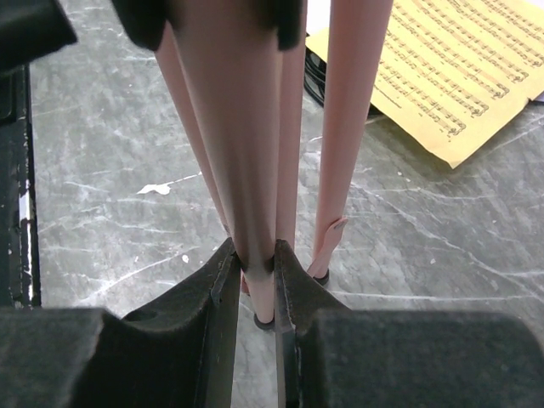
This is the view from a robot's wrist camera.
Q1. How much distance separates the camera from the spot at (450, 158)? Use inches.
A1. About 13.4 inches from the camera.

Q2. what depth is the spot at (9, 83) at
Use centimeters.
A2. About 43.6 centimeters from the camera.

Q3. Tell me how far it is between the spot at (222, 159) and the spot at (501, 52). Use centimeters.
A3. About 47.2 centimeters.

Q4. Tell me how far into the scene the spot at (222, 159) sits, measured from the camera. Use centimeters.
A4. 8.2 centimeters from the camera.

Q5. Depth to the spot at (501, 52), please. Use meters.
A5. It's about 0.424 meters away.

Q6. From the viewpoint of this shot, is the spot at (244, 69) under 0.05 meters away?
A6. No.

